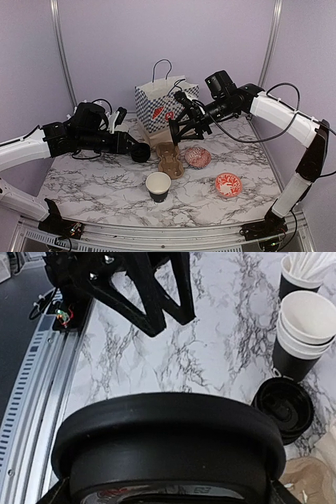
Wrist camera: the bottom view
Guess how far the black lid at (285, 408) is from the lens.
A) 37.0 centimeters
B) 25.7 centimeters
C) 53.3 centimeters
A)
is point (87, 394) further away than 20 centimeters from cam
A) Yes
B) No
A)
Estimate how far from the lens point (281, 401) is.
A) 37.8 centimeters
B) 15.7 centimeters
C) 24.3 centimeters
A)
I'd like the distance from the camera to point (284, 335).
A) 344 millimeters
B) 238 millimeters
A)
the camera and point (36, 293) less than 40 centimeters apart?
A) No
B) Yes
A)
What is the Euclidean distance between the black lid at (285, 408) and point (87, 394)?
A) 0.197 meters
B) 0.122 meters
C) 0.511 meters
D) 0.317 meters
D)
